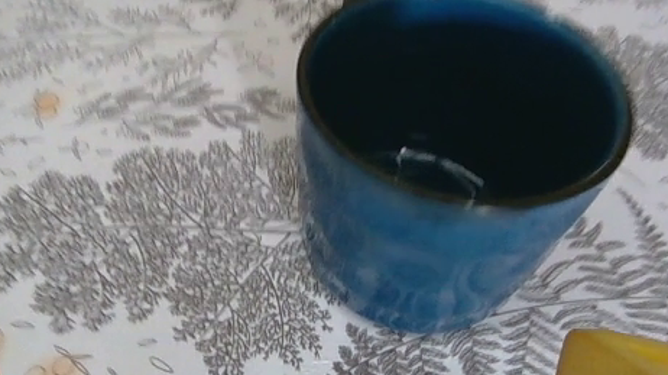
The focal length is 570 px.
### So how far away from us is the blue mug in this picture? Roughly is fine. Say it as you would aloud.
twenty-one centimetres

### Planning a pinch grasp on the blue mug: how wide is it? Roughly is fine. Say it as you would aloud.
eight centimetres

